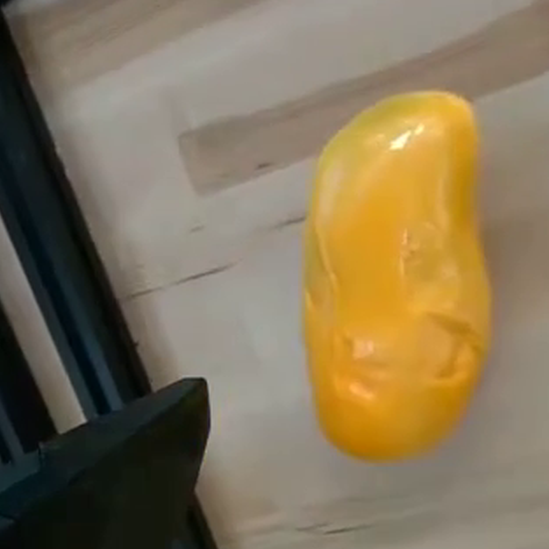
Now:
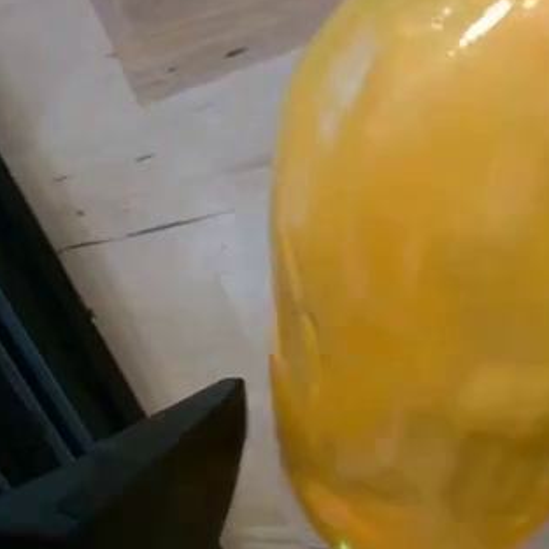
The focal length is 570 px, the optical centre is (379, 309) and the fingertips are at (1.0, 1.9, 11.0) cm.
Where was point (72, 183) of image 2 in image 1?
[140, 249]
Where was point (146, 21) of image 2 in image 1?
[210, 149]
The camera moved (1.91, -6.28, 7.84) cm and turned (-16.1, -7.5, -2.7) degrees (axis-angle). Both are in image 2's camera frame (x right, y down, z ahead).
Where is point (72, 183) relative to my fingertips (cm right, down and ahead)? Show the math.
In image 1: (140, 249)
Lens distortion: small
Corrected for the turn = (140, 249) rotated by (16.1, 7.5, 2.7) degrees = (217, 74)
Parallax in x = 217 - 72 = 145 px
Pixels from centre = 217 - 379 = -162 px
Depth = (focal length * move right - pixels from centre * move ahead) / parallax = (570 * 1.91 - (-162) * 7.84) / 145 = (1088.7 - (-1270.08)) / 145 = 2358.78 / 145 = 16.3 cm
Right of the camera ≈ -8.9 cm
Down from the camera ≈ -3.7 cm
Offset = (right, down, depth) - fingertips = (-8.9, -3.7, 16.3) - (1.0, 1.9, 11.0) = (-9.9, -5.6, 5.3) cm
Would the fingertips close on that exact spot? no
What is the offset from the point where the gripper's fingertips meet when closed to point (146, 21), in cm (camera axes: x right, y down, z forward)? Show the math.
In image 1: (210, 149)
Lens distortion: small
Corrected for the turn = (210, 149) rotated by (16.1, 7.5, 2.7) degrees = (285, -43)
Parallax in x = 285 - 146 = 139 px
Pixels from centre = 285 - 379 = -94 px
Depth = (focal length * move right - pixels from centre * move ahead) / parallax = (570 * 1.91 - (-94) * 7.84) / 139 = (1088.7 - (-736.96)) / 139 = 1825.66 / 139 = 13.1 cm
Right of the camera ≈ -5.5 cm
Down from the camera ≈ -6.7 cm
Offset = (right, down, depth) - fingertips = (-5.5, -6.7, 13.1) - (1.0, 1.9, 11.0) = (-6.5, -8.6, 2.1) cm
Would the fingertips close on that exact spot? no
